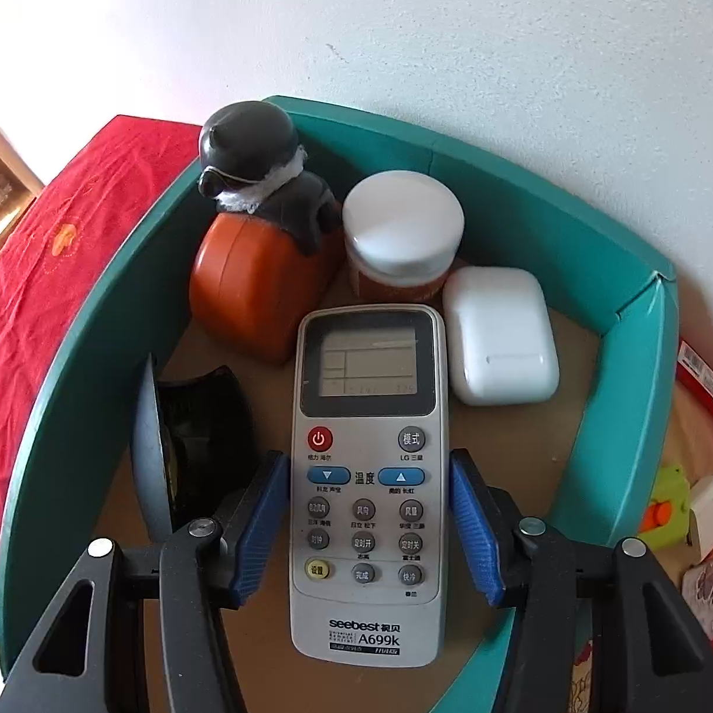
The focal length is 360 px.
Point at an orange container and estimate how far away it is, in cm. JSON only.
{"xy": [247, 293], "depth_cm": 10.2}
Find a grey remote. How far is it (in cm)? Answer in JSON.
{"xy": [370, 558], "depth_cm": 10.1}
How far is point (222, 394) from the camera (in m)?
0.124
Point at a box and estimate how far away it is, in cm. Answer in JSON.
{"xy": [604, 280], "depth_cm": 11.0}
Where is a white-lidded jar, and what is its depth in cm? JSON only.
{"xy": [401, 222], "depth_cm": 10.6}
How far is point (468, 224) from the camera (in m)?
0.125
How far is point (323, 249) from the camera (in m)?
0.116
